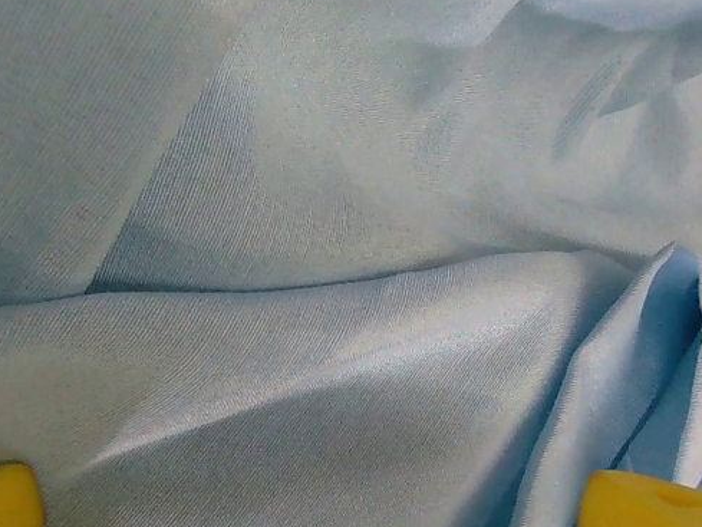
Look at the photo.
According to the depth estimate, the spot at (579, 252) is 17.5 cm from the camera.
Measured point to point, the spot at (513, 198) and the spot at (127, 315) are 11.2 cm apart.
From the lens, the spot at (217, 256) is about 11.2 cm away.
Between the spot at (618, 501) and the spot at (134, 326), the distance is 8.7 cm.
